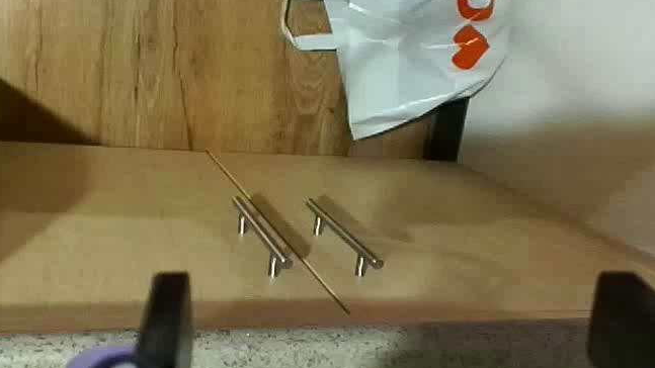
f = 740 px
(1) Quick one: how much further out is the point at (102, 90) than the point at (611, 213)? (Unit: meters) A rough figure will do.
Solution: My estimate is 0.2 m.
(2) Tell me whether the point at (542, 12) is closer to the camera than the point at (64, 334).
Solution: No.
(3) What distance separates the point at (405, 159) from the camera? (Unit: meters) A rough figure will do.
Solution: It's roughly 1.4 m from the lens.
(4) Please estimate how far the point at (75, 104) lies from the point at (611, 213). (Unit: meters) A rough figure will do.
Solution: Close to 0.8 m.
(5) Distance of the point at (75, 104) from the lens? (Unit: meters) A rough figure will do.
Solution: The depth is 1.2 m.
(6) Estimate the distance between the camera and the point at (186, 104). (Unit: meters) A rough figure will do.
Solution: 1.3 m from the camera.
